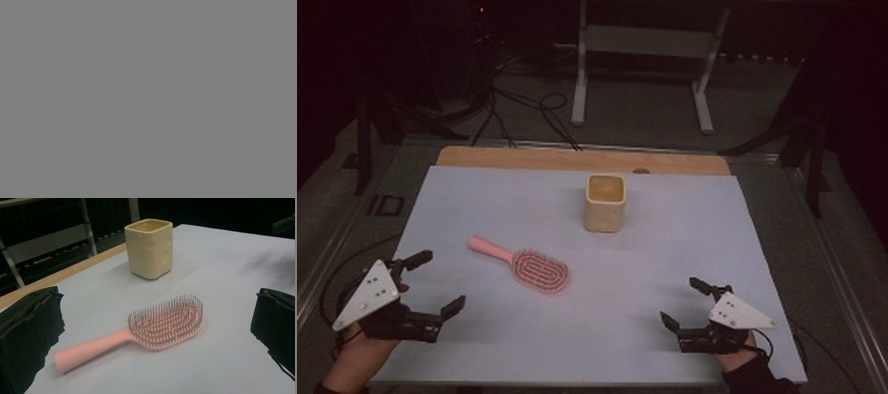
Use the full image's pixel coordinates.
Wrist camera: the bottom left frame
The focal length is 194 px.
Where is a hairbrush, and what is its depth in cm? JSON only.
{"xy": [159, 325], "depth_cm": 29.7}
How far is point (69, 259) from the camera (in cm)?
216.6
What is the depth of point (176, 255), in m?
0.531
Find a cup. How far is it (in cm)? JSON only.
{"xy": [150, 248], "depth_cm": 38.5}
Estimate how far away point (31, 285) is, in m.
0.510
